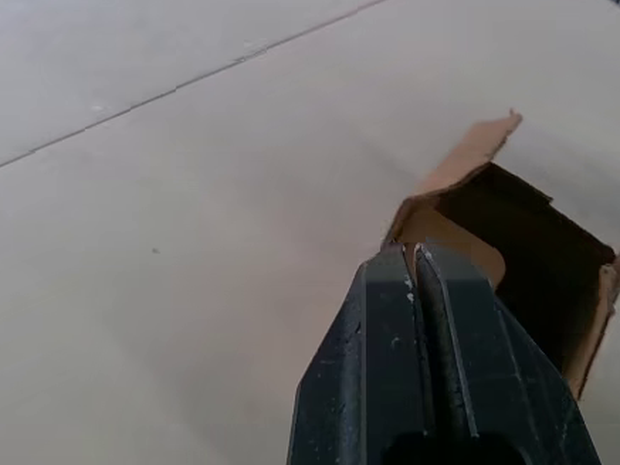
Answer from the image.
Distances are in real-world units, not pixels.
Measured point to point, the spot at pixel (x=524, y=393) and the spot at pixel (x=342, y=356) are 0.8 inches apart.
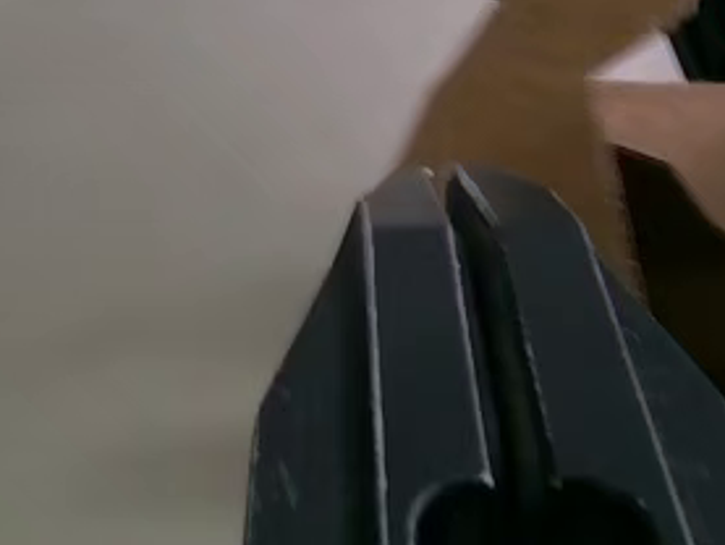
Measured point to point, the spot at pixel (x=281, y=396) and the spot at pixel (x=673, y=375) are 1.0 inches apart.
